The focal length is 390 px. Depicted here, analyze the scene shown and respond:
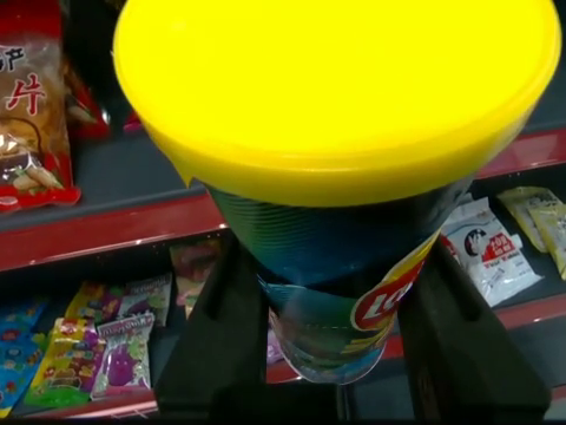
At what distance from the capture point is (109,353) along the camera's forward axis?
27.93 inches

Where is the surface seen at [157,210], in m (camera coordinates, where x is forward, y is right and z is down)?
(0.394, -0.127, -0.001)

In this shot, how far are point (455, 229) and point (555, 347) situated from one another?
1.994ft

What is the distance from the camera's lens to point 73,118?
1.704 feet

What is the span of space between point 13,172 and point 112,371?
432 mm

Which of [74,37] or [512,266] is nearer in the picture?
[74,37]

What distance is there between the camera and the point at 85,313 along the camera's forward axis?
31.62 inches

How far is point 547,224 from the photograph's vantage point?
81.2 centimetres

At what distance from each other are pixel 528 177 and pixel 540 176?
0.110 ft

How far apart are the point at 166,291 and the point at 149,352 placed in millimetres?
133

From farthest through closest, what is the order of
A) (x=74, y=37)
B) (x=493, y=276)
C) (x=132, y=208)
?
(x=493, y=276)
(x=74, y=37)
(x=132, y=208)

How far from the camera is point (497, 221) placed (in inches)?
31.55

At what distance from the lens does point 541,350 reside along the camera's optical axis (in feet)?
3.46

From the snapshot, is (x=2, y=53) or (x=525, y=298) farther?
(x=525, y=298)

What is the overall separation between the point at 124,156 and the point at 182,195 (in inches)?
5.31

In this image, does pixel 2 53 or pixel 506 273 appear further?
pixel 506 273

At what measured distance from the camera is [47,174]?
16.21 inches

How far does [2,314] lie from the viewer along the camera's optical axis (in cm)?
83.2

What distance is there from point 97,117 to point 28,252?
217 millimetres

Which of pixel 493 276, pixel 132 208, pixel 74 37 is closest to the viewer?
pixel 132 208

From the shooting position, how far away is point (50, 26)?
47.7 centimetres

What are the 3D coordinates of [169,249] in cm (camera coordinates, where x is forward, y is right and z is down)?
(89.1, -26.0, 8.7)

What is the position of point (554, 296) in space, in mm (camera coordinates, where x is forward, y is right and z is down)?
(716, 530, 165)
